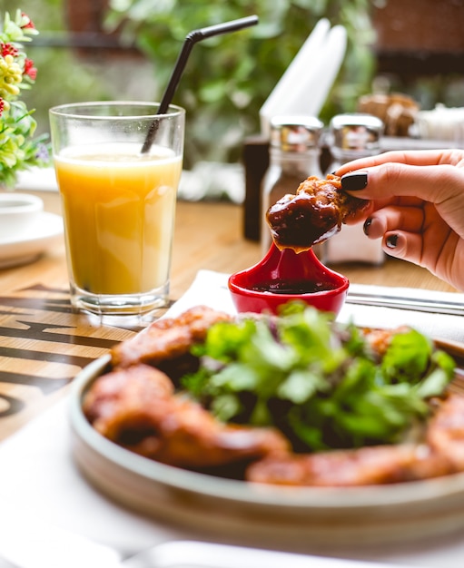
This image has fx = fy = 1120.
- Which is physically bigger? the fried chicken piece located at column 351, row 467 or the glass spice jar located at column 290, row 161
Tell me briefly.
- The glass spice jar is physically larger.
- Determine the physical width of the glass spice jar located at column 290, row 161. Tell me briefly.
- My estimate is 4 centimetres.
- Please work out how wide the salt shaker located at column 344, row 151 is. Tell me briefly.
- About 4 centimetres, judging by the image.
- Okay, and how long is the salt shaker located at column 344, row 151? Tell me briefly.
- It measures roughly 11 centimetres.
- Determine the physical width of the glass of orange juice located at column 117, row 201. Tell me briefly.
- I'd say 7 centimetres.
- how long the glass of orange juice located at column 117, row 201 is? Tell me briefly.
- around 13 centimetres
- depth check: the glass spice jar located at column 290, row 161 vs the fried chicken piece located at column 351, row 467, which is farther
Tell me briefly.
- Farther: the glass spice jar
